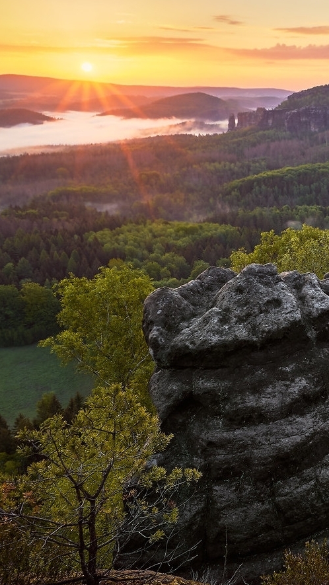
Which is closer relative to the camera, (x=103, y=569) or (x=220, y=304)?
(x=103, y=569)

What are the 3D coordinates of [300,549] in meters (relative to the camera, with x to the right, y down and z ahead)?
(4.92, 9.31, 17.97)

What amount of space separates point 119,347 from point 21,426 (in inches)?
1135

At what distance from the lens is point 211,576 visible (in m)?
17.4

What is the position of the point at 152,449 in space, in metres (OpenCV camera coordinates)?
(-0.29, 3.67, 11.57)

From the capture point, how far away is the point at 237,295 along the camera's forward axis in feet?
63.8

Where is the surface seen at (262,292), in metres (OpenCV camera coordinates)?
(3.91, 0.01, 19.44)

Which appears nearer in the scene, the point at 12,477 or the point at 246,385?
the point at 12,477

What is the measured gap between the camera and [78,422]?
11.3 meters

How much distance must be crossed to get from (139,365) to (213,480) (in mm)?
17721

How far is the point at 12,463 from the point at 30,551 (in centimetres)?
4520

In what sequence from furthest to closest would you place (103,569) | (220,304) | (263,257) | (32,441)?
(263,257)
(220,304)
(103,569)
(32,441)

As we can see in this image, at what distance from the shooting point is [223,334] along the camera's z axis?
61.2ft

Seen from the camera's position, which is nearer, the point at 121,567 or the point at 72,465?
the point at 72,465

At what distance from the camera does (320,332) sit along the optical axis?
1998 centimetres

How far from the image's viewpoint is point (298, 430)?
18.4 m

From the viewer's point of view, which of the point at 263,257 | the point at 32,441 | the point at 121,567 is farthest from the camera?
the point at 263,257

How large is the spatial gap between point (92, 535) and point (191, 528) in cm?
843

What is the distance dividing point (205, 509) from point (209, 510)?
17 cm

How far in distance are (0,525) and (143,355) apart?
25.1 metres

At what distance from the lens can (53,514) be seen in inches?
433

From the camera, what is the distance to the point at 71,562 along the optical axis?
11.9 meters

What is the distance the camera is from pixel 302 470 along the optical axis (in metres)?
18.4
